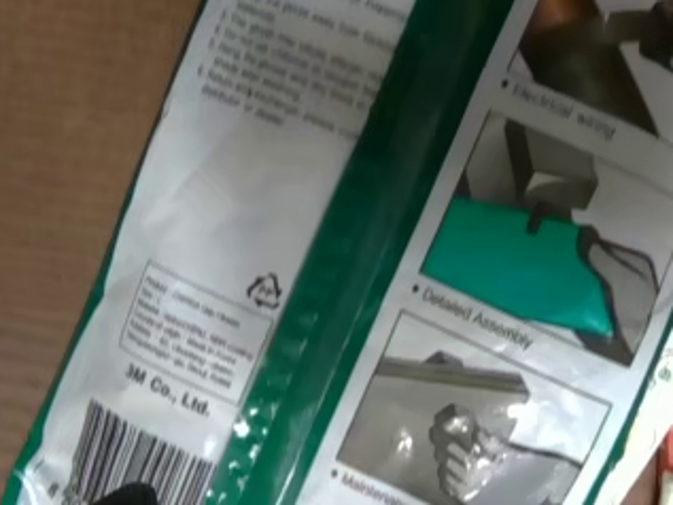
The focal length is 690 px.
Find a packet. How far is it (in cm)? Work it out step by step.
Pixel: (366, 427)
Edges: (164, 110), (658, 345)
Span in the image = sqrt((658 - 164)^2 + (345 - 110)^2) = 547 px
True span ≈ 12.7 cm
Distance from the camera = focal length * true span / span in the image = 690 * 12.7 / 547 = 16.0 cm
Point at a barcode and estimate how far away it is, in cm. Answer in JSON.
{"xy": [122, 459], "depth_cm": 16.6}
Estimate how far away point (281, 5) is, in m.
0.15
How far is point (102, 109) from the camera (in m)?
0.17
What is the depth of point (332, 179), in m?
0.15
